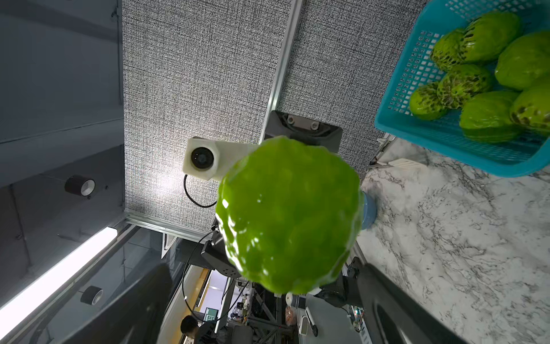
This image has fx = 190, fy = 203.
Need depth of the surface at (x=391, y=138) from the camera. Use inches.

22.6 in.

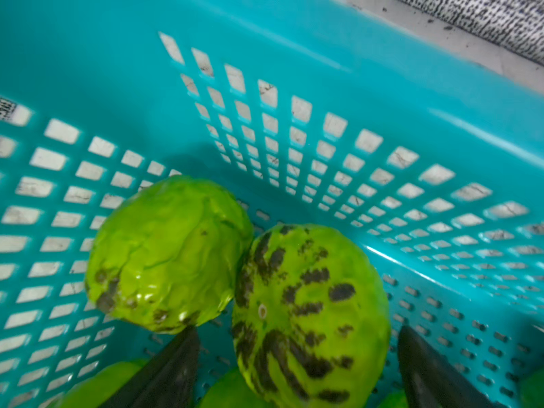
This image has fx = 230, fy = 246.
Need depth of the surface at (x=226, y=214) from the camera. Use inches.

4.0 in.

